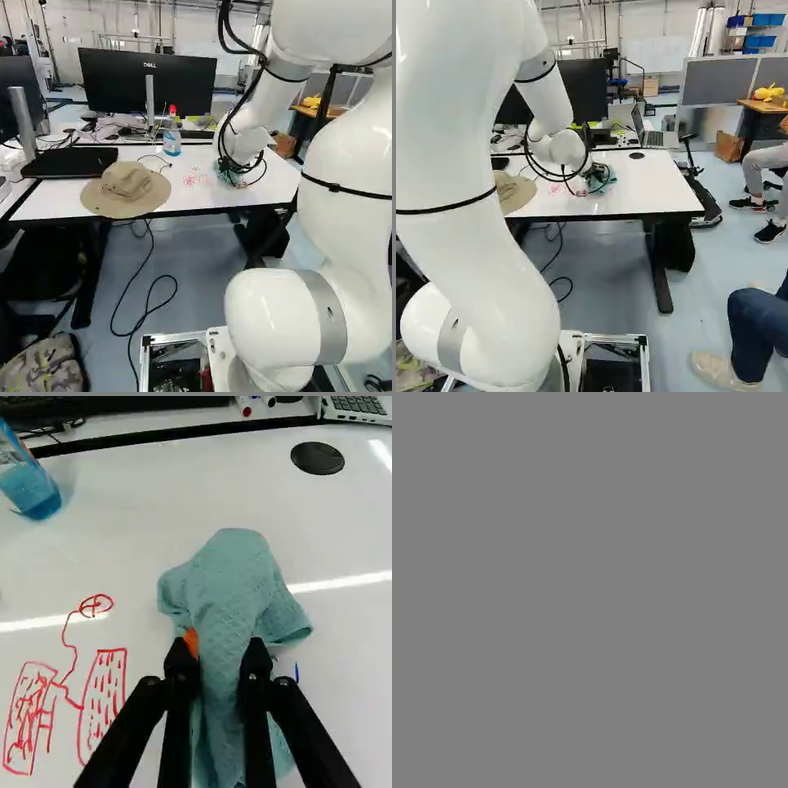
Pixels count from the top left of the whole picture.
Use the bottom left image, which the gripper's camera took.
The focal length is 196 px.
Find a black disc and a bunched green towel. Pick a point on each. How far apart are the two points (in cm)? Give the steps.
Black disc: at (317, 457), depth ~ 32.5 cm
Bunched green towel: at (233, 580), depth ~ 13.2 cm
Gap in the image plane ~ 27.5 cm
Depth gap = 32.5 - 13.2 = 19.3 cm
Straight-line distance = sqrt(gap in the image plane**2 + depth gap**2) = sqrt(27.5**2 + 19.3**2) = 33.6 cm
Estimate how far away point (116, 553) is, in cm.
25.3
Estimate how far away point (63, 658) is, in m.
0.200
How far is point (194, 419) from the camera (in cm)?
37.2
